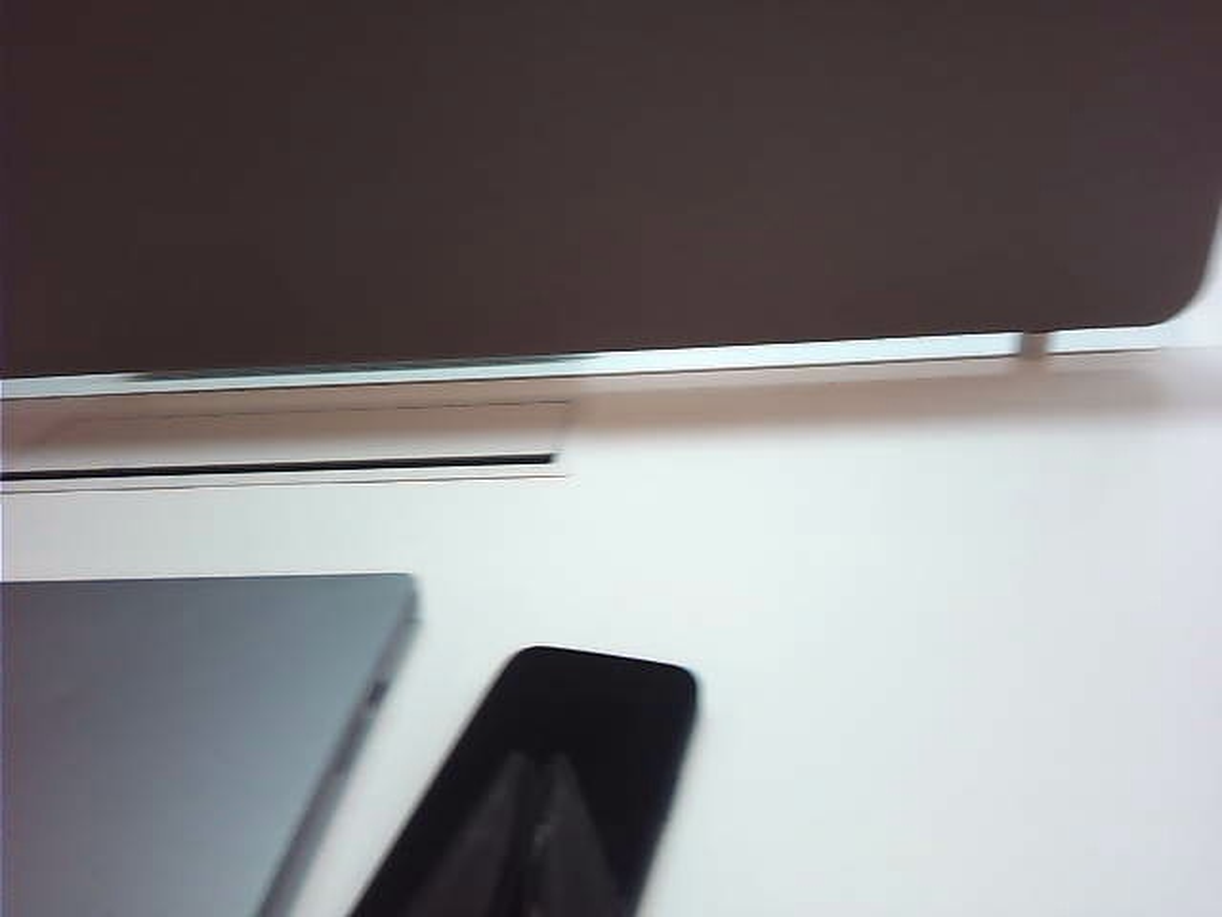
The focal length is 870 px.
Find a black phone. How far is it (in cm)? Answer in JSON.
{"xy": [583, 753], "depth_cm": 30.2}
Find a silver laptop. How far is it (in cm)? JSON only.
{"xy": [188, 717], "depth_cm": 32.2}
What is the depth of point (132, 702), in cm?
33.2
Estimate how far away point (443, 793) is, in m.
0.291
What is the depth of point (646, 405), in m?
0.592
